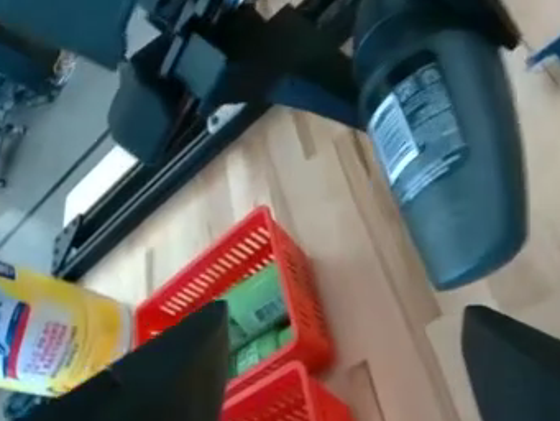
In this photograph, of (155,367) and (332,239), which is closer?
(155,367)

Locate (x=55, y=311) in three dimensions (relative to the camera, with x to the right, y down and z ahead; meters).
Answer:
(-0.199, 0.090, 0.474)

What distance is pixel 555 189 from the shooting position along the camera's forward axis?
0.292m

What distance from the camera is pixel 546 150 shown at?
0.306m

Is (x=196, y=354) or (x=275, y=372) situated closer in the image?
(x=196, y=354)

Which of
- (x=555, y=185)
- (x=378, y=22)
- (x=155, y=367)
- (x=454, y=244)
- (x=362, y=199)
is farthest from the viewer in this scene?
(x=362, y=199)

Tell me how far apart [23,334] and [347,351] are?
283mm

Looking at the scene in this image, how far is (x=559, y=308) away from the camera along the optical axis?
26.4 centimetres

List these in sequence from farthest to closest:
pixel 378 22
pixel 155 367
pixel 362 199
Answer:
pixel 362 199 > pixel 378 22 > pixel 155 367

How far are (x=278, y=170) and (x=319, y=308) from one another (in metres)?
0.152

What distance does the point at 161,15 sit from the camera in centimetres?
17.6

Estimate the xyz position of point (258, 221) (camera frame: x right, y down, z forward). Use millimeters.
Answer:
(-15, 8, 381)

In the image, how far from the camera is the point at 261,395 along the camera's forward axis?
0.313 metres

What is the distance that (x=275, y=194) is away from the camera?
18.39 inches

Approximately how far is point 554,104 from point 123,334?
1.377ft

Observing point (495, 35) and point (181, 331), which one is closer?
point (181, 331)

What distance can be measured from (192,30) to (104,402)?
0.469 feet

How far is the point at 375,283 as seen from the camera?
1.153 feet

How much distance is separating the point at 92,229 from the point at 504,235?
62.0 cm

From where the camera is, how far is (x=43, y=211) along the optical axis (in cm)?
336.1

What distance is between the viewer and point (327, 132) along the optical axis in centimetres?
45.3

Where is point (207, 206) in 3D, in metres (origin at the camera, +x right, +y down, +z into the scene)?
(-0.071, -0.004, 0.534)

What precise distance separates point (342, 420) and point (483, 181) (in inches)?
8.48
